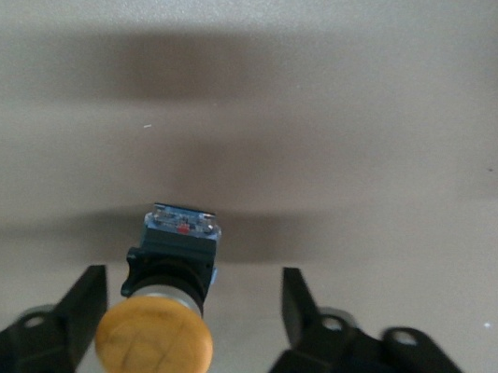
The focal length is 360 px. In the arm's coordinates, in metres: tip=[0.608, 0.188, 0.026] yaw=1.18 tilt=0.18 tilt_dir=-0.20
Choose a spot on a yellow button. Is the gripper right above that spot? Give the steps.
Yellow button: pixel (155, 341)
Spot straight below the gripper: (197, 282)
Offset right in the picture: about -0.011 m
Offset up in the picture: about 0.014 m, ignoring height (the point only appears below the landing spot because of the viewpoint)
Picture right, in the arm's axes = (cos(yaw), sin(yaw)) = (cos(1.18), sin(1.18)) = (0.381, 0.925)
Picture up, in the arm's axes = (-sin(yaw), cos(yaw)) = (-0.925, 0.381)
Move = offset right * picture right + offset up * picture up = -0.011 * (0.381, 0.925) + 0.014 * (-0.925, 0.381) = (-0.017, -0.005) m
Target = tip + move = (0.608, 0.188) + (-0.017, -0.005) = (0.591, 0.183) m
Distance to move = sqrt((-0.017)^2 + (-0.005)^2) = 0.018 m
Lined up (within 0.02 m)? 0.018 < 0.02, so yes
